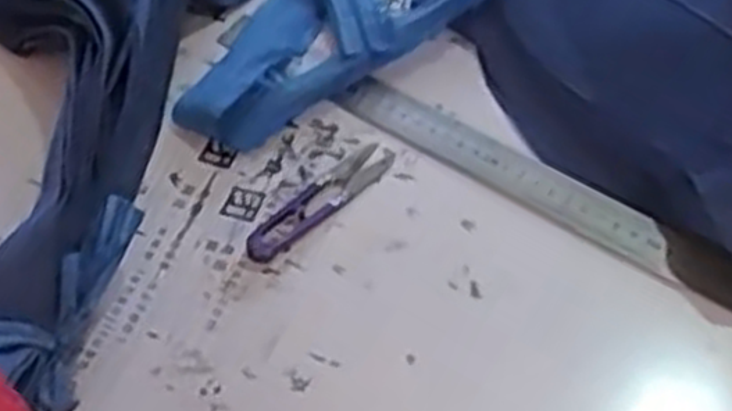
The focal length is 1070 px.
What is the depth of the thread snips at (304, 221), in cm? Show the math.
Edges: (248, 257), (388, 150)
Real size ≈ 9.9 cm
Size in the image = sqrt((388 - 248)^2 + (257 - 150)^2) = 176 px
Depth = focal length * real size / size in the image = 1070 * 9.9 / 176 = 60.2 cm
